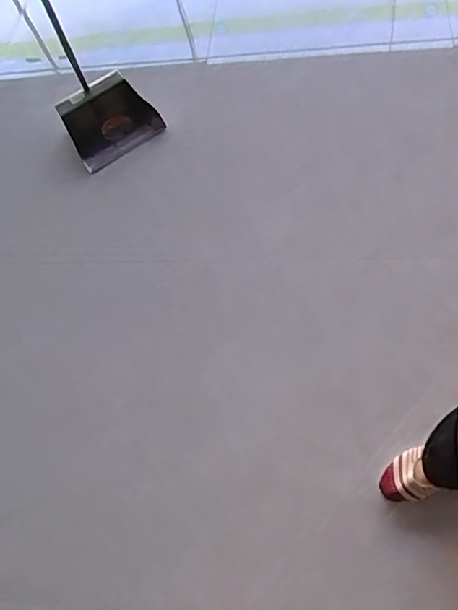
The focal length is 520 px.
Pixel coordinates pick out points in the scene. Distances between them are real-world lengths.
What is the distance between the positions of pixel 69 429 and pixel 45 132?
0.941 m

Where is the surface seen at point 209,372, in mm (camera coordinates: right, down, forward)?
(-48, 166, 1304)

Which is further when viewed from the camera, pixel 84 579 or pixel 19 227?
pixel 19 227

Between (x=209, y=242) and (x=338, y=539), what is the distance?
0.798 metres

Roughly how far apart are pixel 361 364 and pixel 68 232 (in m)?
0.855

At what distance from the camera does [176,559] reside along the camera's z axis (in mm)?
1072

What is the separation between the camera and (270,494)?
3.626 ft

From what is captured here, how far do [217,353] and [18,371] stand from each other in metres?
0.485

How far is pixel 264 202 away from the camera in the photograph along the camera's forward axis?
1488mm

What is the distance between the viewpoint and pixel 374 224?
144.8cm

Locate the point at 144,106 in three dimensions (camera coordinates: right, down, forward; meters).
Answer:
(-0.270, -0.641, 1.668)

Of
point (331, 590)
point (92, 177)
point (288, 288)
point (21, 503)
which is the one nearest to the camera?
point (331, 590)

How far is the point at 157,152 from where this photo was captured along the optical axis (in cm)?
160.7

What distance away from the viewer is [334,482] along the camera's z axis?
3.583 feet

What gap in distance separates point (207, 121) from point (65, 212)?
21.32 inches

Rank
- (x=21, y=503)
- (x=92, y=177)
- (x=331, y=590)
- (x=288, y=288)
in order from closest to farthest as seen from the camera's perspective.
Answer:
(x=331, y=590), (x=21, y=503), (x=288, y=288), (x=92, y=177)

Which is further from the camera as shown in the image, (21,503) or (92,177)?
(92,177)

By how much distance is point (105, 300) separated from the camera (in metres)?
1.368

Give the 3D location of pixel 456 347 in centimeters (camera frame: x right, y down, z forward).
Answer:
(51.5, 9.6, 116.6)

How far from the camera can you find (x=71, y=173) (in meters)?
1.568

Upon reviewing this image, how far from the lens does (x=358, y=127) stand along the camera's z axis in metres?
1.628

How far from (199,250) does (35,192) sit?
20.10 inches

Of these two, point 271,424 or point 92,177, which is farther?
point 92,177
